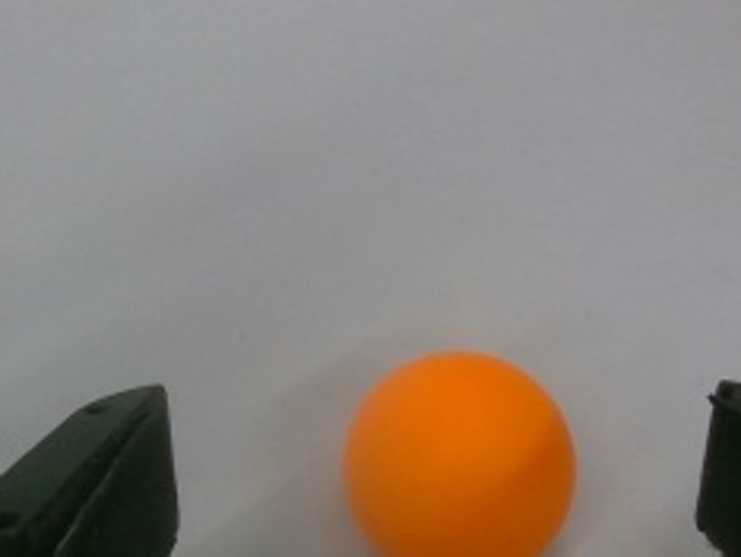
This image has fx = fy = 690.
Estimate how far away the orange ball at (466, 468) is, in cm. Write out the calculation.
Real span ≈ 3.7 cm
Edges: (346, 468), (574, 468)
Span in pixels = 574 - 346 = 228 px
Depth = focal length × real span / span in pixels = 690 × 3.7 / 228 = 11.2 cm
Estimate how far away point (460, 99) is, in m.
0.186
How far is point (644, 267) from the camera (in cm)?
16.7
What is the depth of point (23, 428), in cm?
13.7
